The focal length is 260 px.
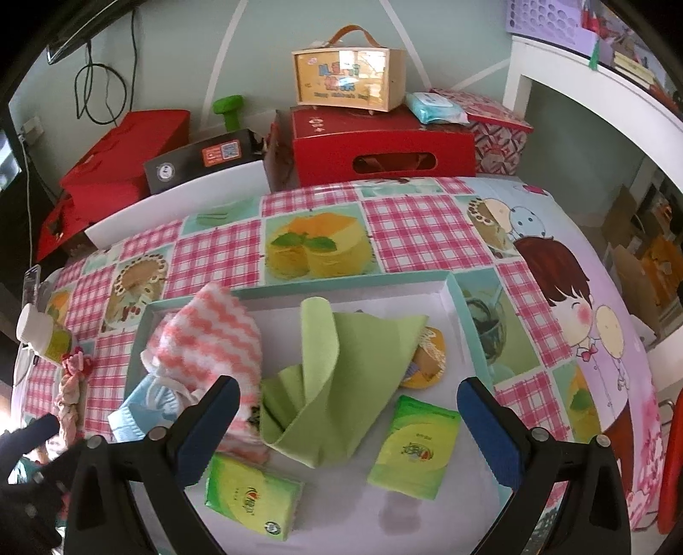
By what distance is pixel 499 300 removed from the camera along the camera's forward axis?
229mm

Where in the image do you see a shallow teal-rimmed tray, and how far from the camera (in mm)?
(468, 324), 188 mm

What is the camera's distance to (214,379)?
5.60 inches

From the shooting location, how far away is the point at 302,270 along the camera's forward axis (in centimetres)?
25.7

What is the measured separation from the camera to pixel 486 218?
29.2 centimetres

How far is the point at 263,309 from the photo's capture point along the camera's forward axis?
0.720 feet

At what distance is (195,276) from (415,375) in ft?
0.817

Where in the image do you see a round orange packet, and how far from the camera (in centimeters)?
(429, 357), 18.3 centimeters

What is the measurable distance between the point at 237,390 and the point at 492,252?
0.926 ft

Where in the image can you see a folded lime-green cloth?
[337, 375]

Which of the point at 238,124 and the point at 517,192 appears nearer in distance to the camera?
the point at 517,192

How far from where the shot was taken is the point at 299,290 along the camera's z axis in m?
0.215

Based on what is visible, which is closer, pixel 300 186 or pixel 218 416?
pixel 218 416

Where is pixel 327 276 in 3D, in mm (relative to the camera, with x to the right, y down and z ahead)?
(-18, -24, 251)

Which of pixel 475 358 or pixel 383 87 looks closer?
pixel 475 358

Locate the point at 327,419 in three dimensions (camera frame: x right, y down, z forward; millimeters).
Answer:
(-12, 74, 152)

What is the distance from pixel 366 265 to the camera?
10.13 inches

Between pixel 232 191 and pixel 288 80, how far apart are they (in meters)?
0.353

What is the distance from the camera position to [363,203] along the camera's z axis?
30.6 cm

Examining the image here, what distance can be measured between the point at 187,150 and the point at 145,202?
0.116 m
